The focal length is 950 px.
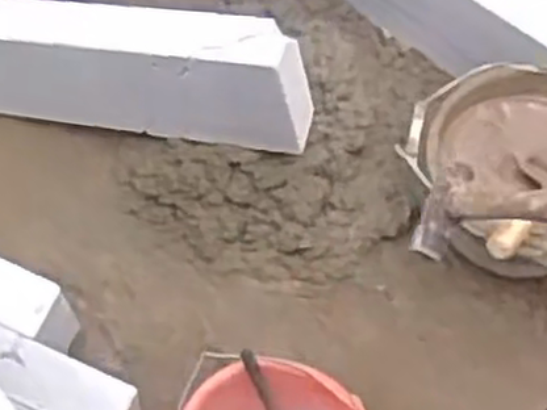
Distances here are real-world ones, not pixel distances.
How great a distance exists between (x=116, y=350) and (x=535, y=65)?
2.352ft

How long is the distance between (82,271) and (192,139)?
0.820 feet

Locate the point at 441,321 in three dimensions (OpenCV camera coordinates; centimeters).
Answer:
(23.4, 16.3, 141.5)

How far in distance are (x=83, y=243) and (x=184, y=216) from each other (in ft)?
0.51

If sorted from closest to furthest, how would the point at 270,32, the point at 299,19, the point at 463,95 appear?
the point at 270,32 → the point at 463,95 → the point at 299,19

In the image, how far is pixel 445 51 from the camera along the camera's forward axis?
4.796ft

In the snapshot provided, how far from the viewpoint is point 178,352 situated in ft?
4.42

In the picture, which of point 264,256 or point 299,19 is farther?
point 299,19

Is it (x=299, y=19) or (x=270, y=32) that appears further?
(x=299, y=19)

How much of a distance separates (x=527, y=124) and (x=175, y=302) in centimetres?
54.5

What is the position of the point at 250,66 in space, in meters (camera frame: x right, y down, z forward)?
(-0.028, -0.171, 1.167)

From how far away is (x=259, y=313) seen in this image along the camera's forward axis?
4.514ft

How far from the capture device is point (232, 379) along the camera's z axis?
1182 millimetres

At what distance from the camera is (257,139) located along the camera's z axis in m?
1.29

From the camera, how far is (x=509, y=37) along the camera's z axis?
1390mm

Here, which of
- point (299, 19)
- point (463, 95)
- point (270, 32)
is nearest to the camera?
point (270, 32)

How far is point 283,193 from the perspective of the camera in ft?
4.46

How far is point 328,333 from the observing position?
1.38 metres

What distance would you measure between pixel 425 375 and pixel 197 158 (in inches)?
17.02

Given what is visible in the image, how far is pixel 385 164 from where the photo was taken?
1420 mm

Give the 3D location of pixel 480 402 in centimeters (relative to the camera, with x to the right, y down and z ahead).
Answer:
(27.3, 26.4, 135.4)

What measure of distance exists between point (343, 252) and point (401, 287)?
10.1cm
